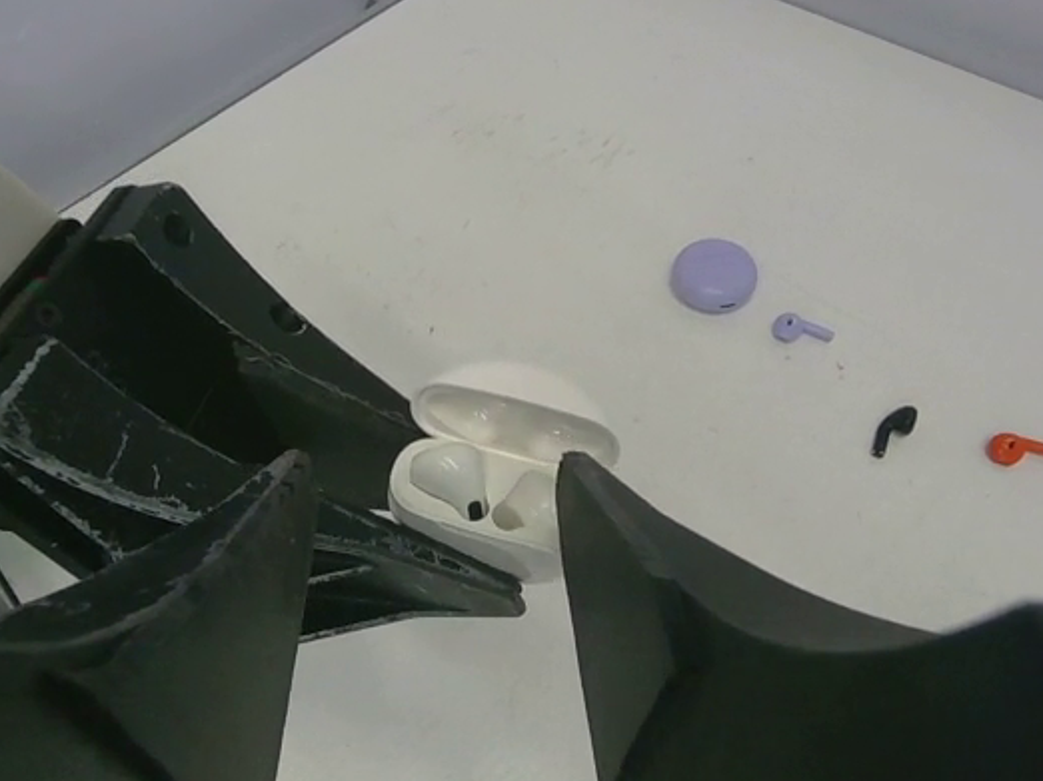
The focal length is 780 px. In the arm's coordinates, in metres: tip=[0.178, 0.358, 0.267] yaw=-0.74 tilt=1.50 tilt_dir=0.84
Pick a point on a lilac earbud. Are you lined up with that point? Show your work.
Lilac earbud: pixel (790, 326)
Going straight down, the gripper lands at: (451, 521)
Error right in the image ≈ 0.173 m
Error up in the image ≈ 0.209 m
Image right, in the arm's axes = (cos(yaw), sin(yaw)) = (cos(-0.74), sin(-0.74)) = (0.738, -0.674)
Image up, in the arm's axes = (-sin(yaw), cos(yaw)) = (0.674, 0.738)
Move = error right × image right + error up × image up = 0.173 × (0.738, -0.674) + 0.209 × (0.674, 0.738) = (0.269, 0.038) m
Goal = tip + move = (0.178, 0.358) + (0.269, 0.038) = (0.447, 0.396) m
Length of the move = √(0.269² + 0.038²) = 0.272 m
Lined up (within 0.02 m)? 0.272 ≥ 0.02, so no
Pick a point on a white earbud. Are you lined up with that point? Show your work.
White earbud: pixel (448, 472)
Going straight down, the gripper lands at: (451, 521)
Error right in the image ≈ -0.001 m
Error up in the image ≈ 0.011 m
Image right, in the arm's axes = (cos(yaw), sin(yaw)) = (cos(-0.74), sin(-0.74)) = (0.738, -0.674)
Image up, in the arm's axes = (-sin(yaw), cos(yaw)) = (0.674, 0.738)
Move = error right × image right + error up × image up = -0.001 × (0.738, -0.674) + 0.011 × (0.674, 0.738) = (0.007, 0.009) m
Goal = tip + move = (0.178, 0.358) + (0.007, 0.009) = (0.185, 0.367) m
Length of the move = √(0.007² + 0.009²) = 0.011 m
Lined up (within 0.02 m)? 0.011 < 0.02, so yes
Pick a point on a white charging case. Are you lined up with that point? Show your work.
White charging case: pixel (524, 432)
Going straight down, the gripper lands at: (451, 521)
Error right in the image ≈ 0.016 m
Error up in the image ≈ 0.019 m
Image right, in the arm's axes = (cos(yaw), sin(yaw)) = (cos(-0.74), sin(-0.74)) = (0.738, -0.674)
Image up, in the arm's axes = (-sin(yaw), cos(yaw)) = (0.674, 0.738)
Move = error right × image right + error up × image up = 0.016 × (0.738, -0.674) + 0.019 × (0.674, 0.738) = (0.025, 0.003) m
Goal = tip + move = (0.178, 0.358) + (0.025, 0.003) = (0.203, 0.361) m
Length of the move = √(0.025² + 0.003²) = 0.025 m
Lined up (within 0.02 m)? 0.025 ≥ 0.02, so no
